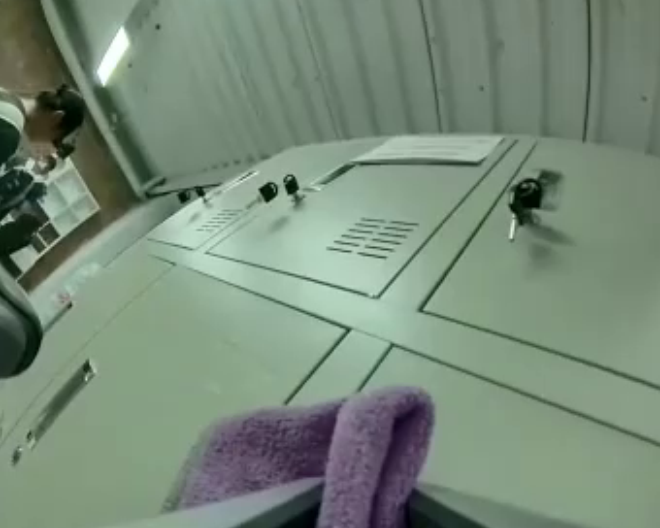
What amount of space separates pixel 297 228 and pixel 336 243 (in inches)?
2.96

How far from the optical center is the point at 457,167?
364mm

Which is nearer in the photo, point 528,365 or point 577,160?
point 528,365

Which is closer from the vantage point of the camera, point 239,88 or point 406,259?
point 406,259

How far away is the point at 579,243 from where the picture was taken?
0.603ft

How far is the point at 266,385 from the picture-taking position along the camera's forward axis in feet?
0.54

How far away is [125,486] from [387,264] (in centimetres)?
23.7

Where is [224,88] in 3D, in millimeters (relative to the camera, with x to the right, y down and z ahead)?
(-946, -1584, 2520)

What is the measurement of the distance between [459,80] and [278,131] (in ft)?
4.93

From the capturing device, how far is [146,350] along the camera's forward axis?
0.782 feet

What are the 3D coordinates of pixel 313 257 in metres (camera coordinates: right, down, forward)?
(-0.015, -0.006, 0.271)

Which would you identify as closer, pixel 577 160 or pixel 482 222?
pixel 482 222

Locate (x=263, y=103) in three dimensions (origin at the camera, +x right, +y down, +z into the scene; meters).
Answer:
(-0.552, -1.310, 2.358)

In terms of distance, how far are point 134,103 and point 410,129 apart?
4.09m

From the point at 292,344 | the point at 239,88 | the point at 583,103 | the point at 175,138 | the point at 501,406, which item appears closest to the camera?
the point at 501,406

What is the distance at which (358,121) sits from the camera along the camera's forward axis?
6.256ft

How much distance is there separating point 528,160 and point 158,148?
16.252 ft

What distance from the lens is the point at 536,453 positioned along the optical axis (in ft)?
0.28

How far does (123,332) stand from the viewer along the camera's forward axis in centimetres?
28.1

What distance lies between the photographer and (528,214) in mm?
221

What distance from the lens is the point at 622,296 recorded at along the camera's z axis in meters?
0.13

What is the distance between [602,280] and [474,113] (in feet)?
5.19

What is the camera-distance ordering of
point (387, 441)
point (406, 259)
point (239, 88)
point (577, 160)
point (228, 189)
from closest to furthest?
point (387, 441) < point (406, 259) < point (577, 160) < point (228, 189) < point (239, 88)
